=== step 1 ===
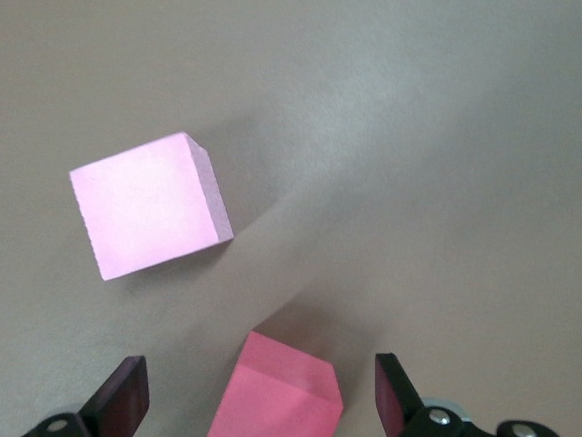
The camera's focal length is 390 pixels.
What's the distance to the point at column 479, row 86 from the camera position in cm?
about 25.5 cm
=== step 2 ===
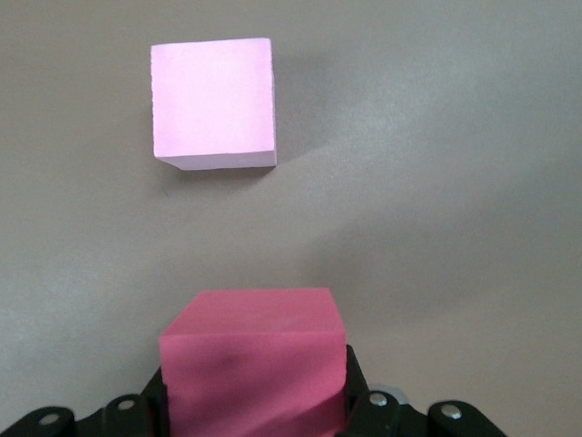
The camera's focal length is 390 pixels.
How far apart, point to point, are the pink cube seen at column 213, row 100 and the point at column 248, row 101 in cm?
about 1.8 cm
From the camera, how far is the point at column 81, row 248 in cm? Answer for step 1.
about 25.4 cm
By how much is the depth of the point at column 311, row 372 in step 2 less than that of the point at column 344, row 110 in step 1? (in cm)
13.7 cm
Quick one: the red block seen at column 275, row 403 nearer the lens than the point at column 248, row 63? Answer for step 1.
yep
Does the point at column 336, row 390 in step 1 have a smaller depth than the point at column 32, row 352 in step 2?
yep
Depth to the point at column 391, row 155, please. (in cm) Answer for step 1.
about 25.5 cm
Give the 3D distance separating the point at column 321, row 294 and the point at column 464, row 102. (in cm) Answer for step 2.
about 17.4 cm
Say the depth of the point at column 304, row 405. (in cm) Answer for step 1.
about 19.7 cm
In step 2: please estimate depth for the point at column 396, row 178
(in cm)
about 25.9 cm
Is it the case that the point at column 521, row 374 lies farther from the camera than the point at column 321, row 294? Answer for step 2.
yep
